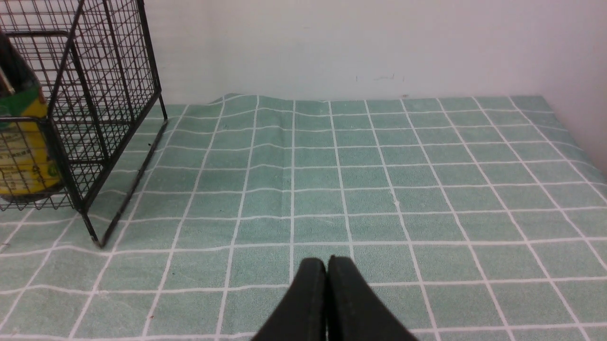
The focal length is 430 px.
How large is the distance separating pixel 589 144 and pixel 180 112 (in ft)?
1.952

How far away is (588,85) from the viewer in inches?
23.51

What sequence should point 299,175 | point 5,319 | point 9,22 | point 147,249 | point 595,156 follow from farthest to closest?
point 595,156 > point 9,22 > point 299,175 > point 147,249 > point 5,319

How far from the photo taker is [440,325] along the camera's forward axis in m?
0.286

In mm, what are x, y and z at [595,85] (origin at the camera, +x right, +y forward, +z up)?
(404, 597, 125)

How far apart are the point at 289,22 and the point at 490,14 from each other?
0.249 m

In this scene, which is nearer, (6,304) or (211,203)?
(6,304)

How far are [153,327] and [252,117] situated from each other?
1.013 feet

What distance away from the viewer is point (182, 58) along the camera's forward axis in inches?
21.73

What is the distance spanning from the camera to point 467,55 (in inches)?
22.32

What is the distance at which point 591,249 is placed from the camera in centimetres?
35.1

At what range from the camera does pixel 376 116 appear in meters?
0.551

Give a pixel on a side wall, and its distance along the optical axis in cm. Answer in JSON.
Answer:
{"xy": [588, 71], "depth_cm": 58.5}

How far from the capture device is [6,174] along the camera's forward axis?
32.1cm

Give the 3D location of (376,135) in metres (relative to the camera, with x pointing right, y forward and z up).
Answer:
(0.086, 0.508, 0.046)

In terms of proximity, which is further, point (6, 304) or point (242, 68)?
point (242, 68)

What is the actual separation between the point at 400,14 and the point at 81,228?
0.426 m

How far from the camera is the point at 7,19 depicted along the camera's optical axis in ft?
1.655
